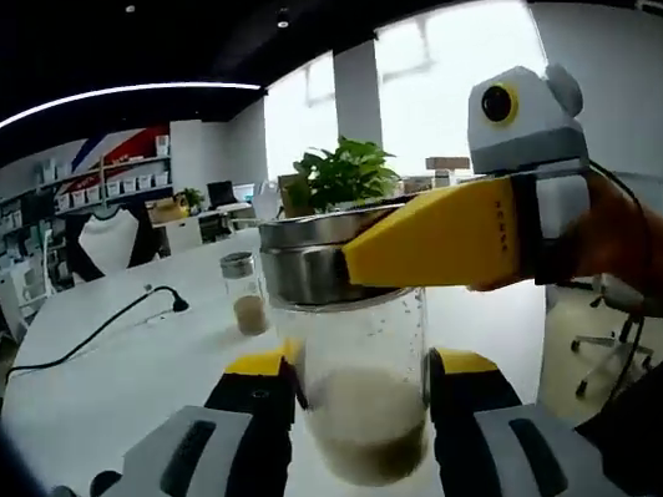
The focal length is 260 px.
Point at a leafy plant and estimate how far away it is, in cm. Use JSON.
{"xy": [353, 172], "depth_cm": 87.4}
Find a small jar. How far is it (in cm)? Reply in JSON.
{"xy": [243, 287], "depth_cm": 35.4}
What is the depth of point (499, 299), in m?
0.412
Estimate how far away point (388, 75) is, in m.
2.461
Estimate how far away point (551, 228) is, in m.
0.068
